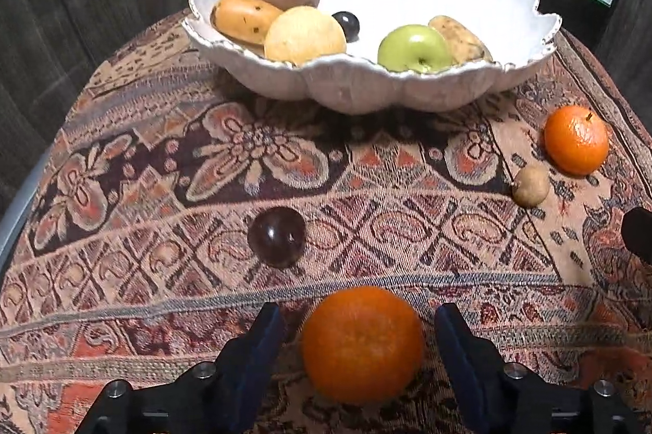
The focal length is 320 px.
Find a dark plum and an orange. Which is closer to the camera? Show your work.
Dark plum: pixel (278, 235), depth ≈ 13.8 cm
Orange: pixel (363, 349), depth ≈ 10.0 cm
Depths: 10.0 < 13.8
Closer to the camera: orange
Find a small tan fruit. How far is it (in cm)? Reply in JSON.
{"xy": [530, 184], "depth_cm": 15.6}
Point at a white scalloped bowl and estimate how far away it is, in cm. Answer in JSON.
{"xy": [415, 86], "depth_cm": 14.0}
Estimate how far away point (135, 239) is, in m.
0.154
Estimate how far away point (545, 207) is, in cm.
16.7
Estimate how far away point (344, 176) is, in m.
0.176
